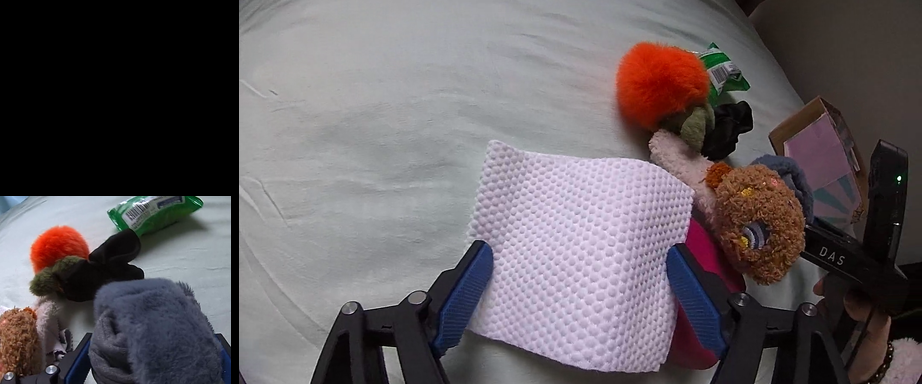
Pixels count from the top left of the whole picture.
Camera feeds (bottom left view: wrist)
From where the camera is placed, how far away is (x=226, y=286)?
0.365 feet

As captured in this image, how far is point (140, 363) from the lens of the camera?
0.064 m

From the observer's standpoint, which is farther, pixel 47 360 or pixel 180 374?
pixel 47 360

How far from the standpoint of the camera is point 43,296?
0.152 m

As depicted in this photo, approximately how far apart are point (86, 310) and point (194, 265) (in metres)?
0.105

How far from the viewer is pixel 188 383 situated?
59mm

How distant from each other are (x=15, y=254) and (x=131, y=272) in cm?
26.8

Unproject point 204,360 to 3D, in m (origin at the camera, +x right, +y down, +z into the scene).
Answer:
(0.040, 0.033, 0.063)

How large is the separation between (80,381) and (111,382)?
0.017 m

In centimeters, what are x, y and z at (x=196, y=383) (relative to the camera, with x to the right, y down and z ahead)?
(3.4, 4.3, 5.9)

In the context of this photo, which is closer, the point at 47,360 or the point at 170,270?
the point at 47,360

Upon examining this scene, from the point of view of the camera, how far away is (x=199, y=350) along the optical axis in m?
0.065

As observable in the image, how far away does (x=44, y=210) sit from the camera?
0.340 m

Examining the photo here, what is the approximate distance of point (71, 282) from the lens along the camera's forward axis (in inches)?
4.99

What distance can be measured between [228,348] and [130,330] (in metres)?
0.058

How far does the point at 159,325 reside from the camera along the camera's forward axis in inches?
2.71

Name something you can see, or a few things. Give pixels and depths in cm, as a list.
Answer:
- grey sock (152, 345): 6.5 cm

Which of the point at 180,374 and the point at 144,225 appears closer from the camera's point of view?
the point at 180,374
